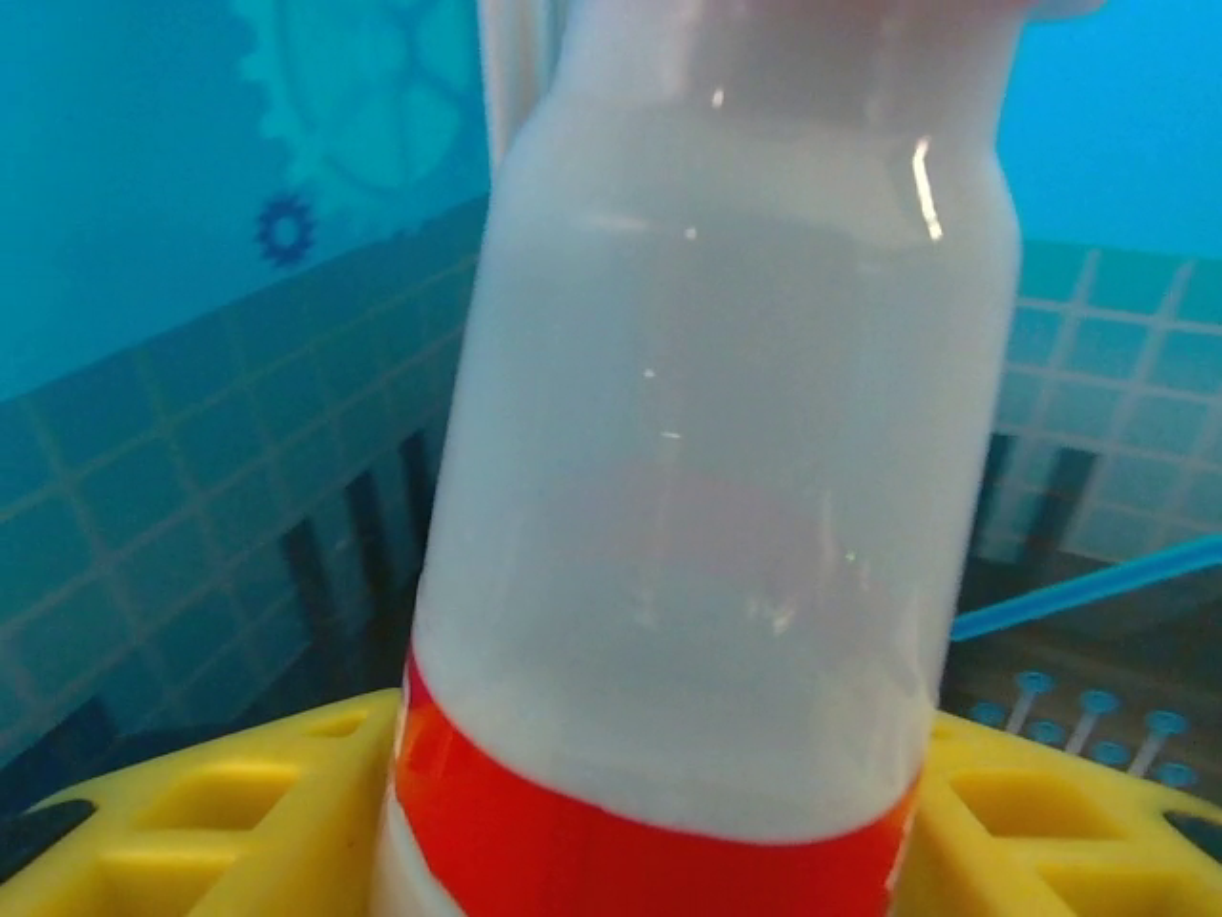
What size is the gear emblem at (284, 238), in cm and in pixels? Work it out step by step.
Real span ~ 2.7 cm
Endpoints: (284, 195), (284, 266)
Span in pixels = 266 - 195 = 71 px
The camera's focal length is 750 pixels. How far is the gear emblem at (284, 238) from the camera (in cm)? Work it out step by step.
Depth = focal length * real span / span in pixels = 750 * 2.7 / 71 = 28.5 cm
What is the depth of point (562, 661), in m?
0.064
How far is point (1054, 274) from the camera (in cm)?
36.1
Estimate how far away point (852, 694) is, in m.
0.067
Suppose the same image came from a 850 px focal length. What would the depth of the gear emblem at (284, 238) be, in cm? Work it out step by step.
Depth = focal length * real span / span in pixels = 850 * 2.7 / 71 = 32.3 cm
